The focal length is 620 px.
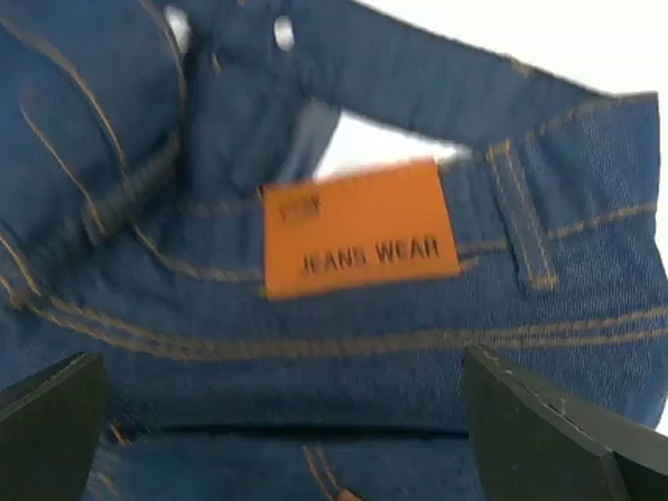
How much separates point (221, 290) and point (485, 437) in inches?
5.23

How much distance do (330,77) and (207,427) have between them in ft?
0.475

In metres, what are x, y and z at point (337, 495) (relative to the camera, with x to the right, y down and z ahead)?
(0.001, 0.090, 0.223)

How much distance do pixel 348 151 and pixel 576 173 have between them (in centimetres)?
8.8

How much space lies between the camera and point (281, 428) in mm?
225

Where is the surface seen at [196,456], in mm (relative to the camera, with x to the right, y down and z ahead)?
(-51, 77, 223)

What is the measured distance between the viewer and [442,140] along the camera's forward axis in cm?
25.0

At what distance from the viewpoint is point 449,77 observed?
24.6 centimetres

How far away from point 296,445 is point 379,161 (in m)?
0.118

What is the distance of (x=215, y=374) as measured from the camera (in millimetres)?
224

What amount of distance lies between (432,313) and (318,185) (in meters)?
0.068

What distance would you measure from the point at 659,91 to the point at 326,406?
175 millimetres

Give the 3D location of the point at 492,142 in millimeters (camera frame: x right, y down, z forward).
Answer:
(61, -42, 244)

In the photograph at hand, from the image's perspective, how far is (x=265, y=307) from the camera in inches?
9.15

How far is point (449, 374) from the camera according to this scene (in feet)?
0.722

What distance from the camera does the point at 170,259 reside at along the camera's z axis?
24.4cm

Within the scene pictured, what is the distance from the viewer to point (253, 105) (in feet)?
0.827

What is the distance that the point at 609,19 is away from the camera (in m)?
0.242
